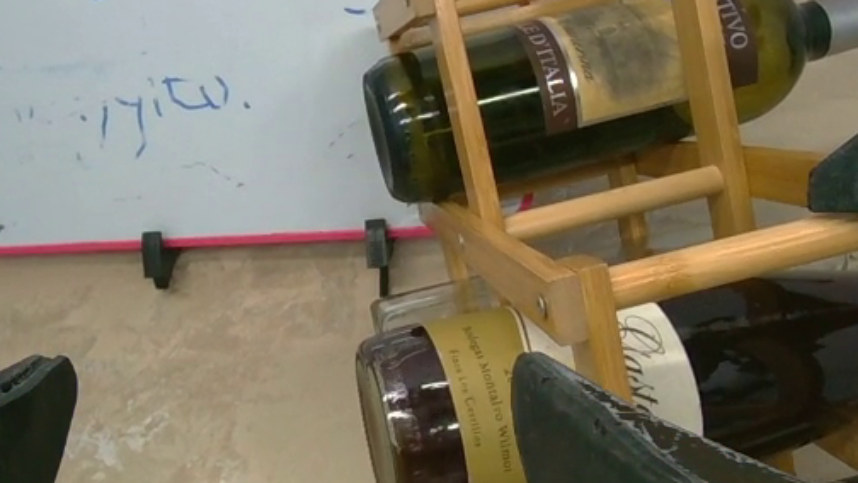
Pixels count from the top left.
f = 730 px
The wine rack located at (445, 2) is the destination. Which way should the green bottle located at (579, 68) be pushed: left or right?
=> left
Toward the red wine bottle located at (765, 354): must the tan label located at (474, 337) shift left or right in the frame?
=> right
Relative to the photo, should the red wine bottle located at (765, 354) be pushed down or up so it arrives at the green bottle located at (579, 68)?
=> up
Considering only the image's vertical axis, to reach the tan label, which way does the wine rack located at (445, 2) need to move?
=> down
Would the fingertips stop short of the tan label with the gripper advancing 10 cm? Answer yes or no.
=> no
